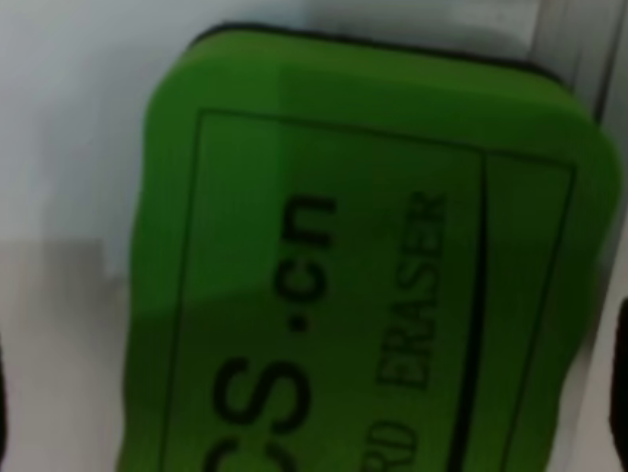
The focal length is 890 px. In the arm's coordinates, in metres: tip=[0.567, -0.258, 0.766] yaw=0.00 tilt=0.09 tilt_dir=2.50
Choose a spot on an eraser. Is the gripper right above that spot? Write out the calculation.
Eraser: pixel (367, 268)
Where the gripper would land: (301, 336)
Gap right in the image ≈ 0.008 m
Gap up in the image ≈ 0.011 m
Image right, in the arm's axes = (cos(yaw), sin(yaw)) = (cos(0.00), sin(0.00)) = (1.000, 0.000)
Image up, in the arm's axes = (-sin(yaw), cos(yaw)) = (0.000, 1.000)
Move = gap right × image right + gap up × image up = 0.008 × (1.000, 0.000) + 0.011 × (0.000, 1.000) = (0.008, 0.011) m
Target = tip + move = (0.567, -0.258) + (0.008, 0.011) = (0.575, -0.247) m
Distance to move = √(0.008² + 0.011²) = 0.014 m
Lined up (within 0.02 m)? 0.014 < 0.02, so yes
